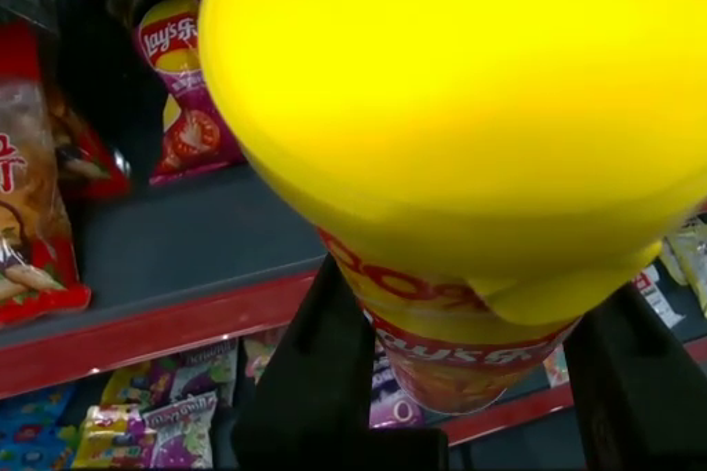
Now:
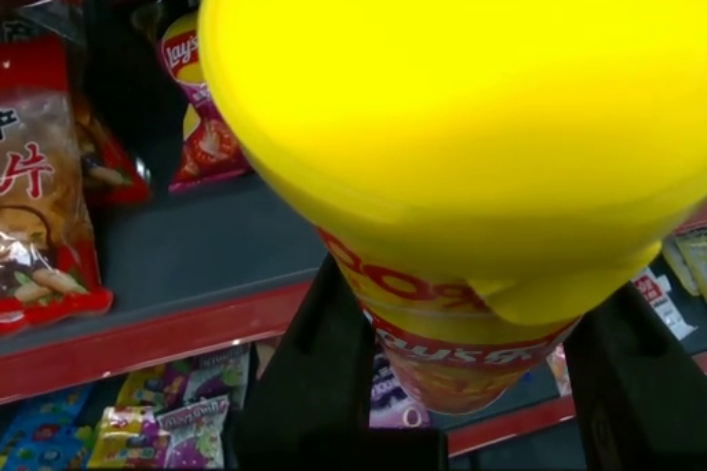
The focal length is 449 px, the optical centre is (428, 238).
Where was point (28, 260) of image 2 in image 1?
[0, 257]
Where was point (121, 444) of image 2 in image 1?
[107, 443]
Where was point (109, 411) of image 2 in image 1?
[93, 410]
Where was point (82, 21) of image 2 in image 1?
[53, 7]
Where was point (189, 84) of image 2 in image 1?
[168, 73]
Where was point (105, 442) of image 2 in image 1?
[90, 442]
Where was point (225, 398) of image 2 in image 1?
[213, 395]
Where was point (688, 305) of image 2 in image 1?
[676, 294]
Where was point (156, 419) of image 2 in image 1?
[142, 417]
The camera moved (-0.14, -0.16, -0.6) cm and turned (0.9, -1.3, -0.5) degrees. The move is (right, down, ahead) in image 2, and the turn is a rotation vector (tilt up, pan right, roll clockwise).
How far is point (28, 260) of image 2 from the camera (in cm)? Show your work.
Match in image 1: (0, 257)
Lens distortion: small
Without the rotation = (0, 257) rotated by (-0.9, 1.3, 0.5) degrees = (19, 260)
Disparity in x = 19 - 28 = -9 px, too small to triangulate
Estimated depth ≈ 35.3 cm
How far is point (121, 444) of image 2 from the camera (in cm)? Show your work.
Match in image 1: (107, 443)
Lens distortion: small
Without the rotation = (107, 443) rotated by (-0.9, 1.3, 0.5) degrees = (118, 446)
Disparity in x = 118 - 121 = -3 px, too small to triangulate
Estimated depth ≈ 69.9 cm
